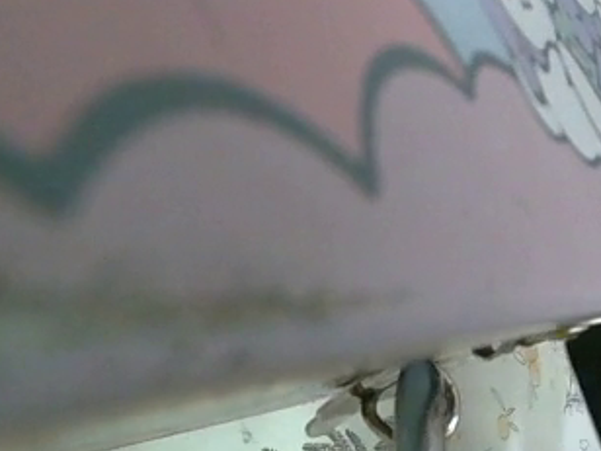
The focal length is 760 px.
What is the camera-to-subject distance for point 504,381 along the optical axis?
0.799 ft

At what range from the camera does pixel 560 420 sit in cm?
27.7

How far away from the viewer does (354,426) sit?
0.174 meters

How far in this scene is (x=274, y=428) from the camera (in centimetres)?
15.2

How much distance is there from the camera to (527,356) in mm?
265

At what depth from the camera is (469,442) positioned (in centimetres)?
21.5
